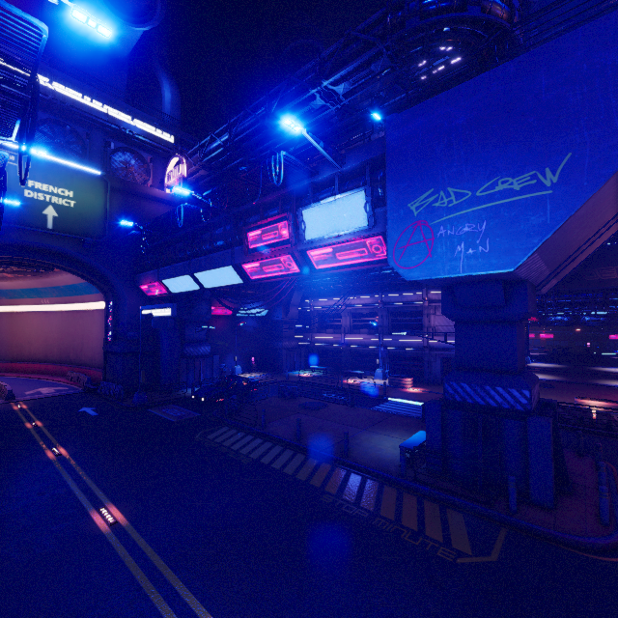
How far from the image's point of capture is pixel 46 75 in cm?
2422

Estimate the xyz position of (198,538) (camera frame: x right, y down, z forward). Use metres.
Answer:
(-3.13, 6.50, 8.76)

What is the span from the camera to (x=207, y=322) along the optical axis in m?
34.3

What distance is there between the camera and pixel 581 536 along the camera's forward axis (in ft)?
28.0

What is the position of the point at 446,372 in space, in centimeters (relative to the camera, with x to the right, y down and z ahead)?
(1360, 625, 3053)

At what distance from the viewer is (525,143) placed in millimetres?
8617

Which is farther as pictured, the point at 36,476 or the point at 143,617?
the point at 36,476

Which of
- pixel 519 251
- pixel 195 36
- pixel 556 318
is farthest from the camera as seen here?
pixel 556 318

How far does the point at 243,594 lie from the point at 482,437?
28.9 feet

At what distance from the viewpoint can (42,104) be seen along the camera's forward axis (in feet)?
82.4

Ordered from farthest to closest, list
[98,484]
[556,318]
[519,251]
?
[556,318], [98,484], [519,251]

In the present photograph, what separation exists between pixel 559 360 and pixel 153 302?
193ft

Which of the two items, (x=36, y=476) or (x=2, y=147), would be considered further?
(x=2, y=147)

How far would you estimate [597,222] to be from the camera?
422 inches

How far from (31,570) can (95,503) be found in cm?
287

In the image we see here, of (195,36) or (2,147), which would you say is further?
(195,36)

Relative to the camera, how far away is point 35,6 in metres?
30.3

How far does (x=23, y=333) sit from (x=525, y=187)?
5237 centimetres

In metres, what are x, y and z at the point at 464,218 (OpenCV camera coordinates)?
(4.84, -2.80, 9.59)

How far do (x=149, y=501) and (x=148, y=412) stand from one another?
12.1 meters

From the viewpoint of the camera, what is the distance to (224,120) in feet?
147

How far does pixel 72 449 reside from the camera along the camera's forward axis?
591 inches

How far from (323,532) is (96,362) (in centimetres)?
3364
